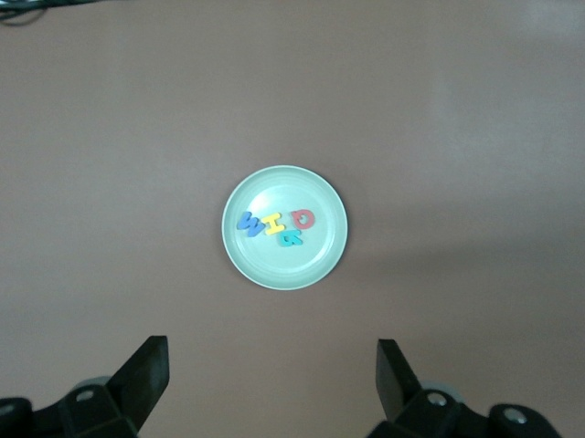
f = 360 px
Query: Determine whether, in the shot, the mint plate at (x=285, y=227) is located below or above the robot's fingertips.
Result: above
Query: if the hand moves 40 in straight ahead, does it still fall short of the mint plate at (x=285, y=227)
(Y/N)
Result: N
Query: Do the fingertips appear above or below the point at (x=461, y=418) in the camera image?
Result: above
